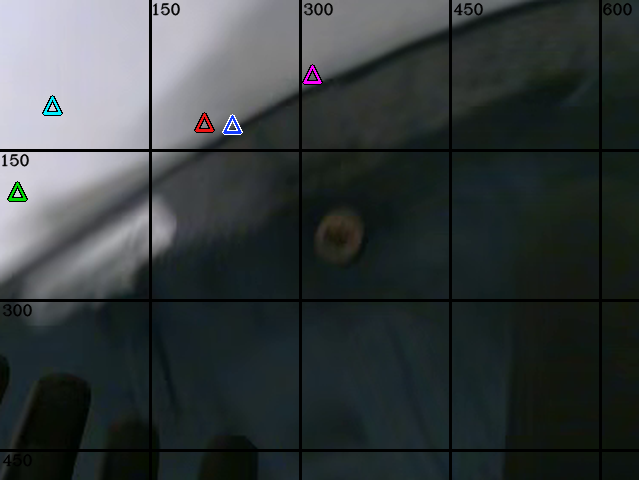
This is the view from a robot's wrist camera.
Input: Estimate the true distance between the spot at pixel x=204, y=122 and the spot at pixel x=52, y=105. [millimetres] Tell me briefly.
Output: Roughly 112 mm in a straight line.
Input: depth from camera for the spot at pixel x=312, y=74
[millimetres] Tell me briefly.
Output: About 377 mm from the camera.
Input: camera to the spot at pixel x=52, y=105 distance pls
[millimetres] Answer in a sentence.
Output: The camera is 433 mm from the spot at pixel x=52, y=105.
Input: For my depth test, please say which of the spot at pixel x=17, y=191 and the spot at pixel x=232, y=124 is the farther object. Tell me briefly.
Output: the spot at pixel x=17, y=191
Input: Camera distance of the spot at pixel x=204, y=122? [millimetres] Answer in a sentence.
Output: The camera is 409 mm from the spot at pixel x=204, y=122.
